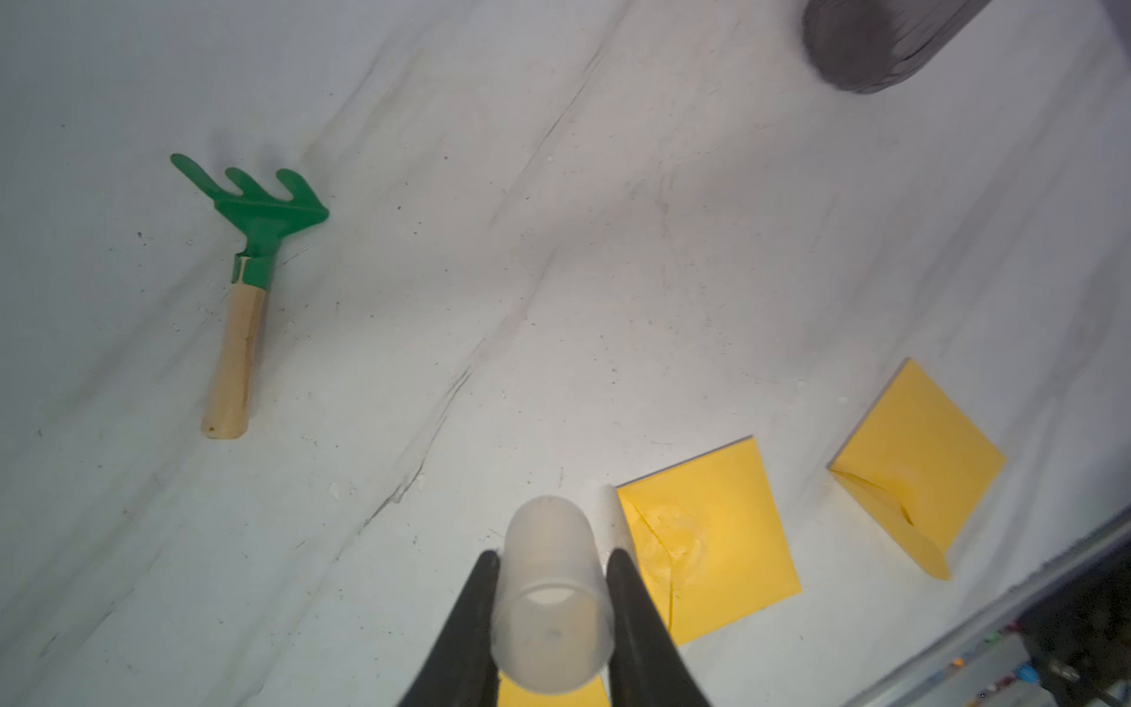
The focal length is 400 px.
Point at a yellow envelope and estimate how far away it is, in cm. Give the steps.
Pixel: (916, 465)
Edge pixels: (876, 519), (974, 425)
Span in the image = √((974 - 876)² + (519 - 425)²) = 136 px
Physical span ≈ 11.1 cm
Distance = focal length × physical span / span in the image = 400 × 11.1 / 136 = 32.6 cm
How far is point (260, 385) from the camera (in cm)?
26.2
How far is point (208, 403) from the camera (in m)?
0.26
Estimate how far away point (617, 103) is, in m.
0.30
